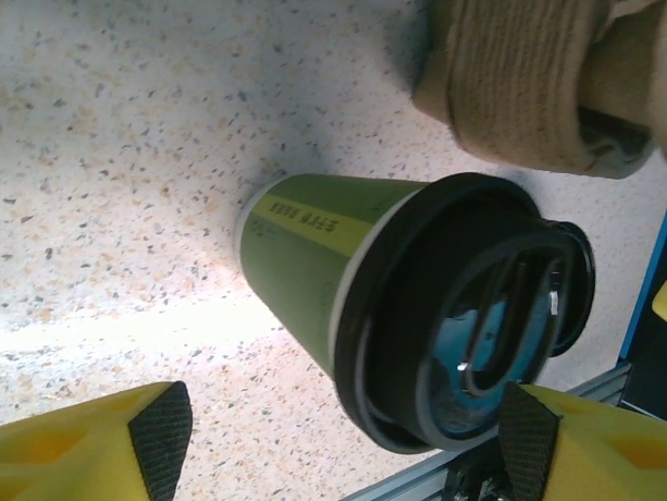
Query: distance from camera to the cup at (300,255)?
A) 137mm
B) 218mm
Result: A
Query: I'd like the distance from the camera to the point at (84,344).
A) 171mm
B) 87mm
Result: A
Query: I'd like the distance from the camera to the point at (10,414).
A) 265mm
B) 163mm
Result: B
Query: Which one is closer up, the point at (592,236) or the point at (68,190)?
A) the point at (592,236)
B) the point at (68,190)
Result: B
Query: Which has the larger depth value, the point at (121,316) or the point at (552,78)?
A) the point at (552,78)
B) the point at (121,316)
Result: B
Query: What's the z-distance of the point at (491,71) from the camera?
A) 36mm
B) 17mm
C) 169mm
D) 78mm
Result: C
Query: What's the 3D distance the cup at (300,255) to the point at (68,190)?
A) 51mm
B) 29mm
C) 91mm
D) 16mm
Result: C
